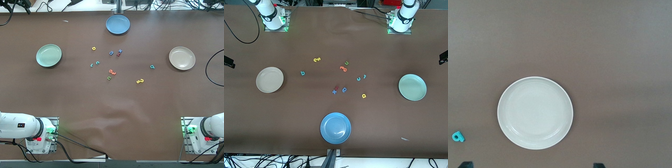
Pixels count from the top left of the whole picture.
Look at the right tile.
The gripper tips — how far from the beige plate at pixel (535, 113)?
39 centimeters
